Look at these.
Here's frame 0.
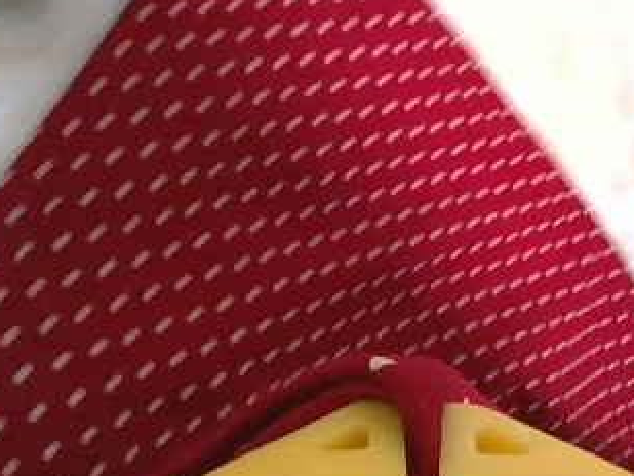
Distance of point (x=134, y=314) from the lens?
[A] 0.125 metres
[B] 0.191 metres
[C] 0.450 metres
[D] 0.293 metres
D
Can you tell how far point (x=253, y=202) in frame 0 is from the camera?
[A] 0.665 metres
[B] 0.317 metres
B
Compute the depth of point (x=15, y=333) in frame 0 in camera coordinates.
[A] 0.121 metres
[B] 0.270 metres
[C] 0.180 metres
B
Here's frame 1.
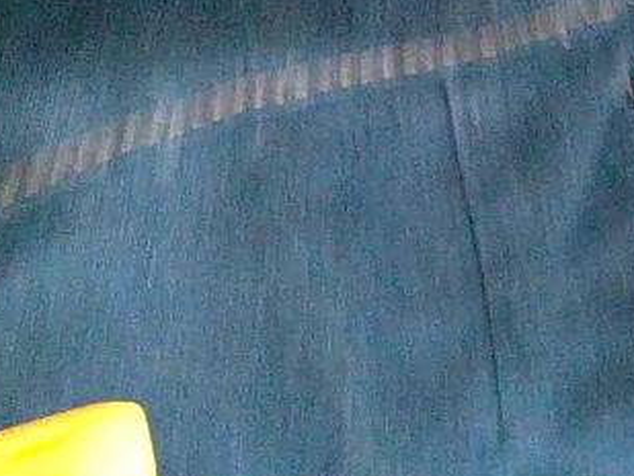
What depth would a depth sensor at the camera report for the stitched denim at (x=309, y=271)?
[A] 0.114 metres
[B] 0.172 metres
B
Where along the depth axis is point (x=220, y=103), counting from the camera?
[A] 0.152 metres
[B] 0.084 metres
A
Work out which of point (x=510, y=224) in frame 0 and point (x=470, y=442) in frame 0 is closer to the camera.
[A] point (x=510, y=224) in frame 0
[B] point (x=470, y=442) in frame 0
B
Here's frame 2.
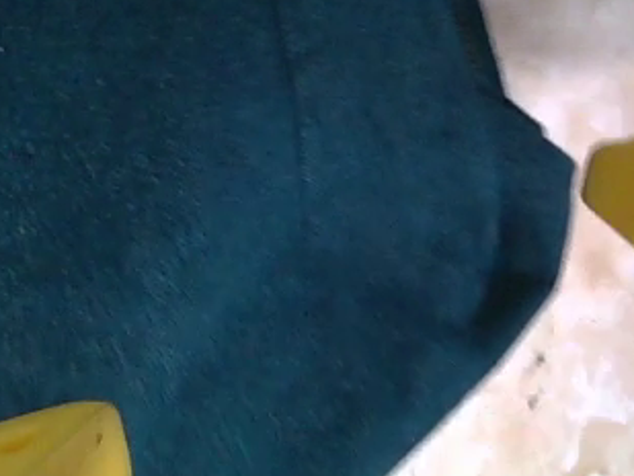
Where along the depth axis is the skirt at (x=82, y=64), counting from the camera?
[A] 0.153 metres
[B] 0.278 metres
A
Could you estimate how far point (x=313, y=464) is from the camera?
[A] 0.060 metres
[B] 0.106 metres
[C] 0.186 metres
C
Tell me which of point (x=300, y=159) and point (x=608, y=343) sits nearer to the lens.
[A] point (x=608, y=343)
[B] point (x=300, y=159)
B
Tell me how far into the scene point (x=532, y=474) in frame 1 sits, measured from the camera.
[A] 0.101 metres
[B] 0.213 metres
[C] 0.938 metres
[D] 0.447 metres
B
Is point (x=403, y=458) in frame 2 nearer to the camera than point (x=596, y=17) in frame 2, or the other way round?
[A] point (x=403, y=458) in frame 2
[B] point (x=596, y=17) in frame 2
A
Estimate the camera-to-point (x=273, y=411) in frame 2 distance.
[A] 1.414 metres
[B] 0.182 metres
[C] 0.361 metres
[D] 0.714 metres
B
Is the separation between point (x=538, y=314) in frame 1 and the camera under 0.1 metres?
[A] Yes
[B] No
B
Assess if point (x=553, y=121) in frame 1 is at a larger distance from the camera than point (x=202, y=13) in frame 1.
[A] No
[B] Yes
B
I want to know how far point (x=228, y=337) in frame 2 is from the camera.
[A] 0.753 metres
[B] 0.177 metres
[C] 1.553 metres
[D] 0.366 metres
B
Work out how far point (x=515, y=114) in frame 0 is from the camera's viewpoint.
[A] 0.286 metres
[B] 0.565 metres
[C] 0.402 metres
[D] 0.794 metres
C
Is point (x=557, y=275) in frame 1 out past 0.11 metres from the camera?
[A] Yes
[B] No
A
